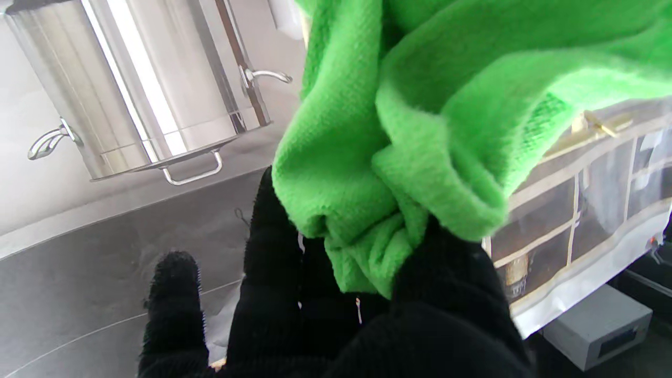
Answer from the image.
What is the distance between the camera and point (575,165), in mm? 720 mm.
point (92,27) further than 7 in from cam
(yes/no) Yes.
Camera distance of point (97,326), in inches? 18.0 in.
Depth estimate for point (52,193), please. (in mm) 409 mm.
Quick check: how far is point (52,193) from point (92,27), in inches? 9.4 in.
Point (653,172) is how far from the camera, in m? 0.894 m.
